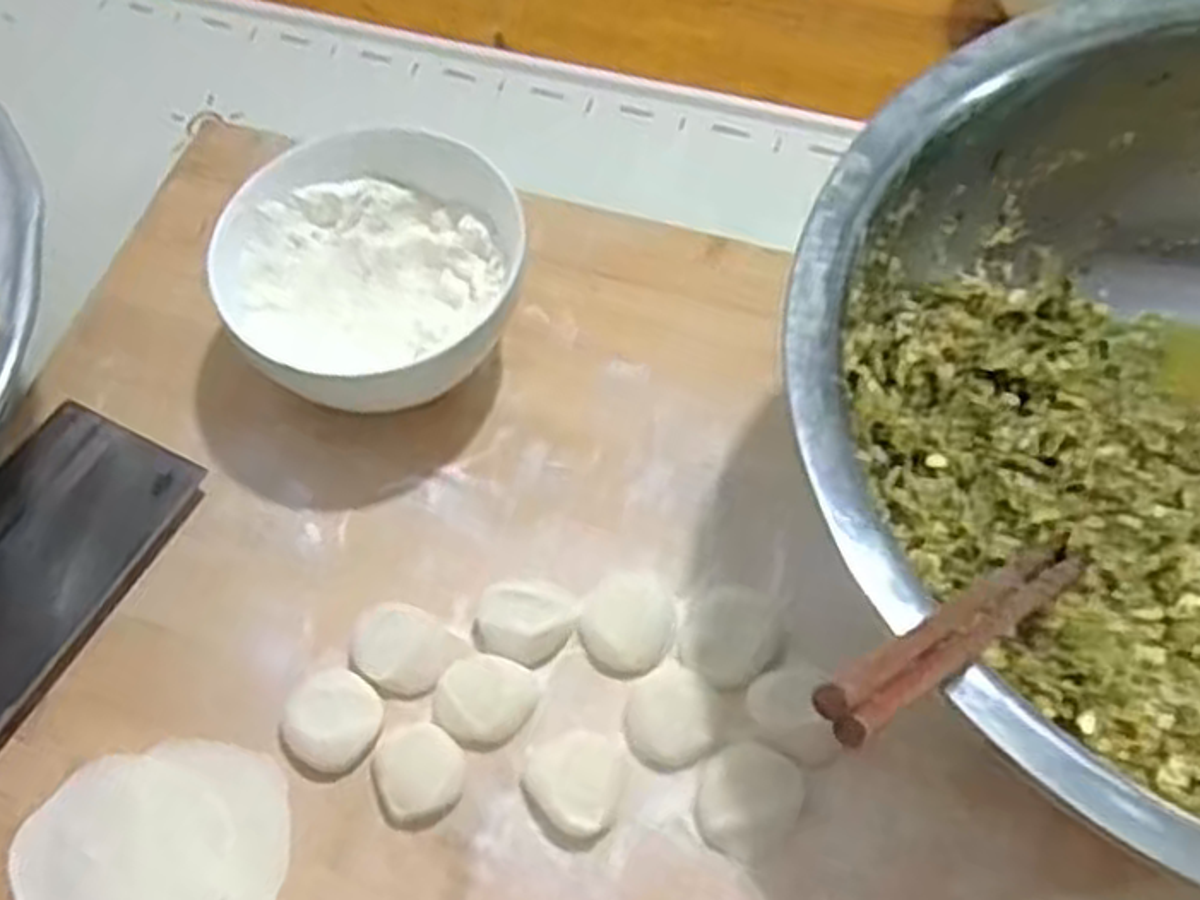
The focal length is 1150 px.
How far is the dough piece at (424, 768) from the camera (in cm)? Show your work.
Opposite edges: (419, 721), (419, 827)
Actual size ≈ 3.9 cm
Size in the image = 827 - 721 = 106 px
Distance = focal length · actual size / size in the image = 1150 · 3.9 / 106 = 42.3 cm
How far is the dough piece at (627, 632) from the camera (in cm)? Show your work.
Opposite edges: (627, 572), (627, 679)
Actual size ≈ 4.1 cm
Size in the image = 679 - 572 = 107 px
Distance = focal length · actual size / size in the image = 1150 · 4.1 / 107 = 44.1 cm
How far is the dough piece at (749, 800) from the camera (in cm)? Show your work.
Opposite edges: (749, 740), (749, 861)
Actual size ≈ 4.3 cm
Size in the image = 861 - 740 = 121 px
Distance = focal length · actual size / size in the image = 1150 · 4.3 / 121 = 40.9 cm
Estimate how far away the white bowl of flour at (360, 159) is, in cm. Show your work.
Opposite edges: (205, 257), (525, 257)
Actual size ≈ 13.9 cm
Size in the image = 525 - 205 = 320 px
Distance = focal length · actual size / size in the image = 1150 · 13.9 / 320 = 50.0 cm
